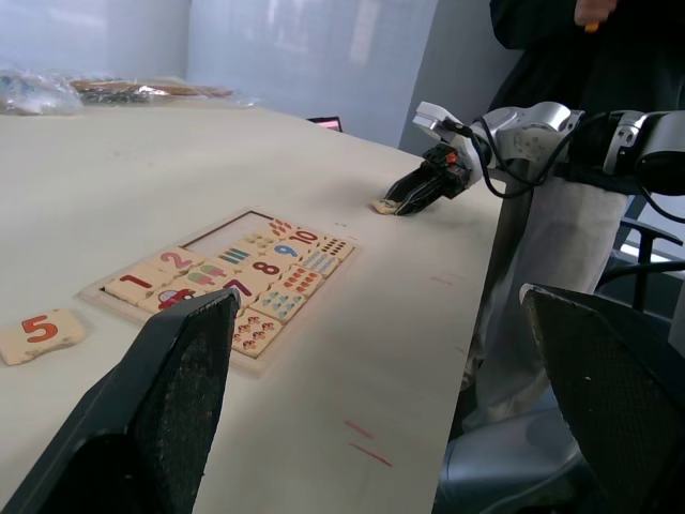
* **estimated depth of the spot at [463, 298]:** 36.1cm
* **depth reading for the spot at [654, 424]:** 6.1cm
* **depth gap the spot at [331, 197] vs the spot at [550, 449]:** 11.1cm
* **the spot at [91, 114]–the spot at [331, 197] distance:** 37.9cm
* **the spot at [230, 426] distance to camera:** 19.8cm
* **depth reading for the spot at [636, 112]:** 40.3cm
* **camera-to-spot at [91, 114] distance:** 59.5cm
